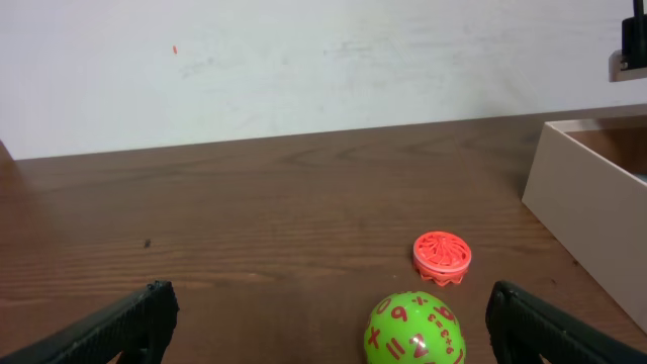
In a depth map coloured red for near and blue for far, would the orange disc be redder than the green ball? No.
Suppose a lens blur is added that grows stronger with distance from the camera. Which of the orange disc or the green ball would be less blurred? The green ball.
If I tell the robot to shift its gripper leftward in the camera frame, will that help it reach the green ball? No.
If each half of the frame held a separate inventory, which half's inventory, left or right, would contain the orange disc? Right.
